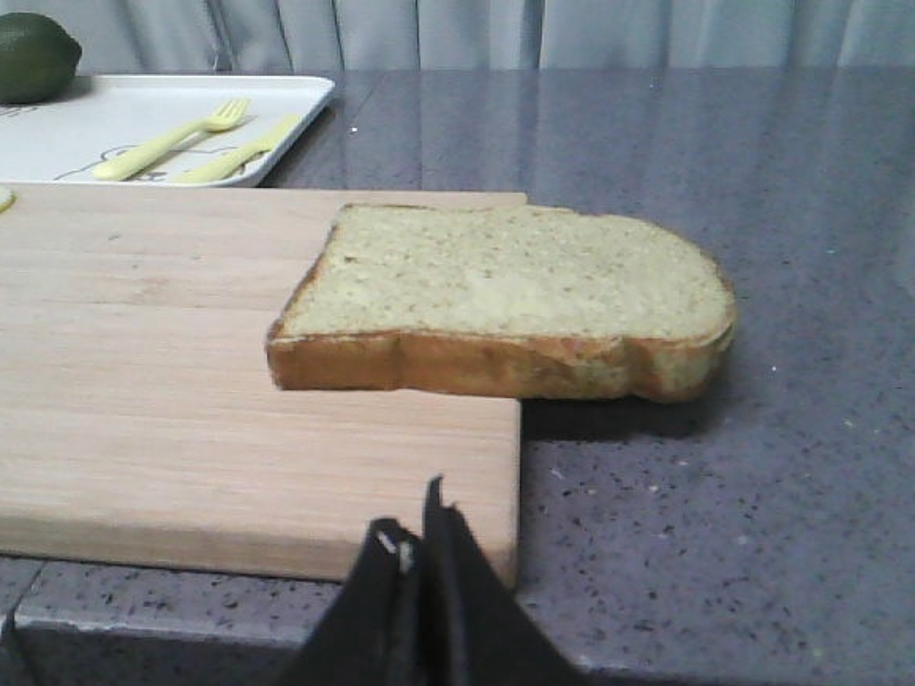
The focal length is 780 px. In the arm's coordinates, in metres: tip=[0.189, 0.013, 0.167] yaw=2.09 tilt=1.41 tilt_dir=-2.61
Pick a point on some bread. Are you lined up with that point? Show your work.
Bread: pixel (512, 301)
Spot straight below the gripper: below the image
Offset right in the image ≈ 0.029 m
Offset up in the image ≈ 0.142 m
Image right, in the arm's axes = (cos(yaw), sin(yaw)) = (cos(2.09), sin(2.09)) = (-0.496, 0.868)
Image up, in the arm's axes = (-sin(yaw), cos(yaw)) = (-0.868, -0.496)
Move = offset right × image right + offset up × image up = 0.029 × (-0.496, 0.868) + 0.142 × (-0.868, -0.496) = (-0.138, -0.045) m
New position = tip + move = (0.189, 0.013) + (-0.138, -0.045) = (0.051, -0.032) m
Length of the move = √((-0.138)² + (-0.045)²) = 0.145 m
Lined up (within 0.02 m)? 0.145 ≥ 0.02, so no
